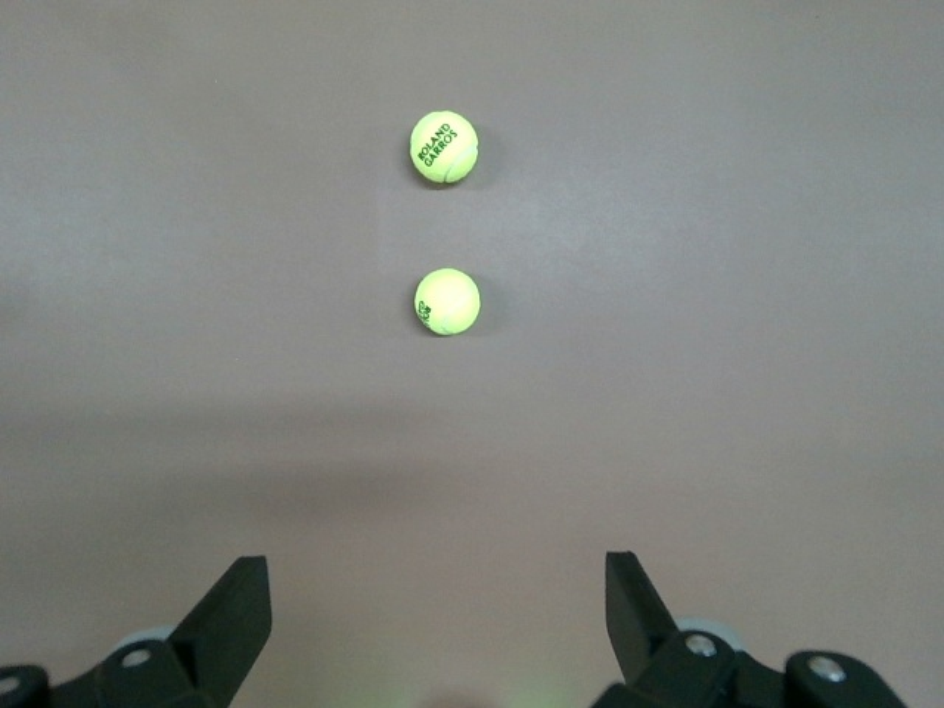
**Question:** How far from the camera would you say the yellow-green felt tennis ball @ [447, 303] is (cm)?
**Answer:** 56.7cm

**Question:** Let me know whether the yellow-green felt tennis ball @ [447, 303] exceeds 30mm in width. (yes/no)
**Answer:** Yes

